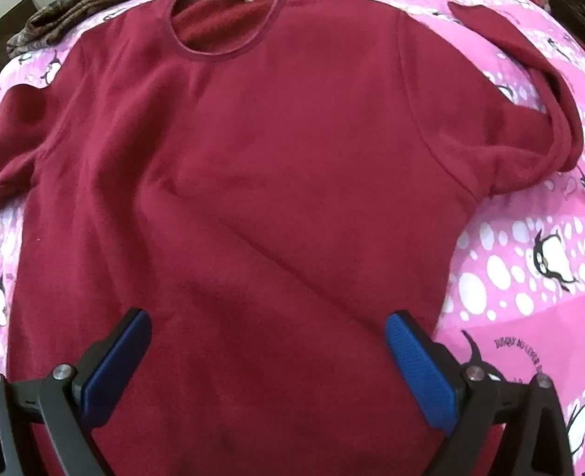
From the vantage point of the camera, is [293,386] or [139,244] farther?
[139,244]

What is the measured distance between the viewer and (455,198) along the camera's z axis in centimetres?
13.2

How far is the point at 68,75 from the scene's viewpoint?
0.635 ft

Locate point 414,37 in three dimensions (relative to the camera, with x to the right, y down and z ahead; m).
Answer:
(0.100, -0.154, 0.167)

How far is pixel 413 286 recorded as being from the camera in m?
0.131

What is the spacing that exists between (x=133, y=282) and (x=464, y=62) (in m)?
0.284

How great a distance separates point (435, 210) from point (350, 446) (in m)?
0.127

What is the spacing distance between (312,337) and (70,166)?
0.733ft

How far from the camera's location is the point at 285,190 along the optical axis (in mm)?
157

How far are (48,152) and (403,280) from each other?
0.294 metres

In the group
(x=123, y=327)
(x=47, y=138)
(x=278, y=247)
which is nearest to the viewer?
(x=123, y=327)

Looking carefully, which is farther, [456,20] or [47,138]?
[456,20]

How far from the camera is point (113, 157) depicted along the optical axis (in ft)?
0.526

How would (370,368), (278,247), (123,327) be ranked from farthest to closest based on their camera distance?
1. (278,247)
2. (370,368)
3. (123,327)

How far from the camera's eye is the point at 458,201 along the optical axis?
0.131 metres

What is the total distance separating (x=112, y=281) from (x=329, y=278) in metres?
0.123

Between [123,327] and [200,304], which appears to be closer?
[123,327]

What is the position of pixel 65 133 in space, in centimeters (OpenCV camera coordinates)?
(-20.7, -9.6, 18.7)

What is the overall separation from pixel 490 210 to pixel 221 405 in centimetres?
19.5

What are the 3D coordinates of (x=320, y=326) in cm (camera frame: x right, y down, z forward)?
(1.3, 4.1, 12.8)

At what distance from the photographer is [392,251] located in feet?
0.446

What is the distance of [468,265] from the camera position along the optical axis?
5.67 inches

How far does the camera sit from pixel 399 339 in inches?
3.92
